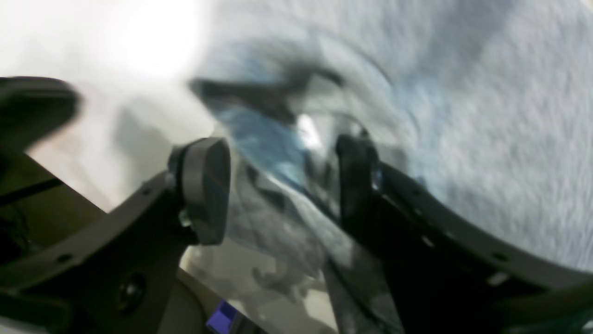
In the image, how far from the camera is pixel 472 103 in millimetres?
135

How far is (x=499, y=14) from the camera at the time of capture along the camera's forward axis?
0.393 feet

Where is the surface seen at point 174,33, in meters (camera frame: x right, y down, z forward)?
(-0.073, -0.080, 0.151)

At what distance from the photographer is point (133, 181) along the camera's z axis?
198 mm

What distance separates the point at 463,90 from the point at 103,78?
0.223 metres

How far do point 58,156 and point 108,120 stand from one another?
0.069 m

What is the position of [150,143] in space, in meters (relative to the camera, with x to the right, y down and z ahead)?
(-0.106, -0.017, 0.182)

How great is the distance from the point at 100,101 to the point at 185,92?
70 mm

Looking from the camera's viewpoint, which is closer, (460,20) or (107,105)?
(460,20)

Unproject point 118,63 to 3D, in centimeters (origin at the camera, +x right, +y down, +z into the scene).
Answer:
(-11.6, -6.8, 16.4)

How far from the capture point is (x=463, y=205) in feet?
0.501

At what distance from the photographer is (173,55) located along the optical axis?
0.156 meters

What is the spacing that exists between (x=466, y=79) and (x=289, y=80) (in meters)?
0.094

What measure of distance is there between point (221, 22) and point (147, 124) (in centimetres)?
8.8

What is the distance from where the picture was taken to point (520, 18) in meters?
0.118

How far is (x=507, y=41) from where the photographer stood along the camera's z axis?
0.400 ft

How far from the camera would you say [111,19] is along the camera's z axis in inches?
6.03

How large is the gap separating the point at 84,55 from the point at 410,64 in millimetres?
205

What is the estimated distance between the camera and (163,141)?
0.179 metres
